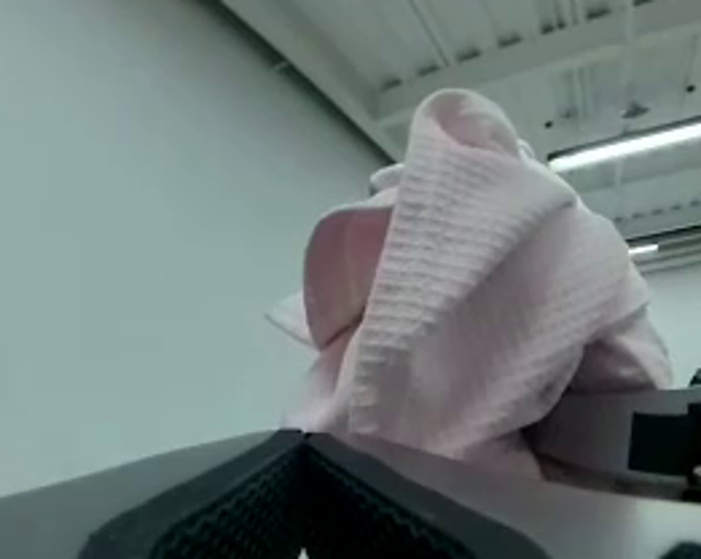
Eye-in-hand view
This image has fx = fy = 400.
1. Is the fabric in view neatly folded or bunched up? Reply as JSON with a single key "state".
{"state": "bunched up"}
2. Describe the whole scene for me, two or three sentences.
A crumpled light pink cloth with a waffle-like texture is bunched up in front of the camera, with dark gripper fingers at the bottom edge. Behind it are a plain pale wall and a white ceiling with beams and lit strip lights. Part of a grey and black device shows at the right edge.
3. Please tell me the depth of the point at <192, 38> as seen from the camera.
1.32 metres
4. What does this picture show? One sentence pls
A wrist or gripper camera view looking up at a rumpled pale pink textured cloth, with a plain wall and a ceiling with strip lights behind it.
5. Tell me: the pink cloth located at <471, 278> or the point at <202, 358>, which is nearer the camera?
the pink cloth located at <471, 278>
